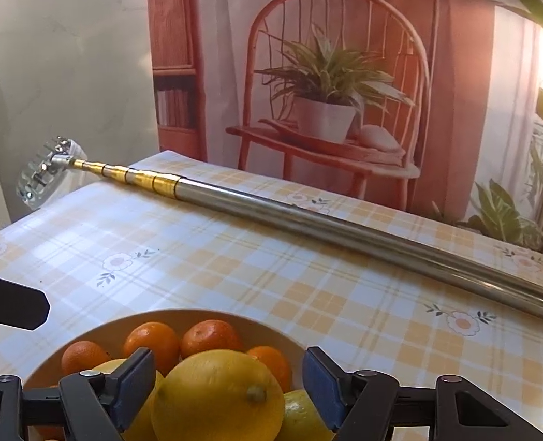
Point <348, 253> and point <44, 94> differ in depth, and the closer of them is point <348, 253>.
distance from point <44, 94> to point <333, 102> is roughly 99 cm
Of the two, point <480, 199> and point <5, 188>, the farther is point <5, 188>.
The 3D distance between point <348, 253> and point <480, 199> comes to 46 cm.
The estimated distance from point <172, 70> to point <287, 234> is 76 cm.
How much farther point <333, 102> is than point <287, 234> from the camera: 37 cm.
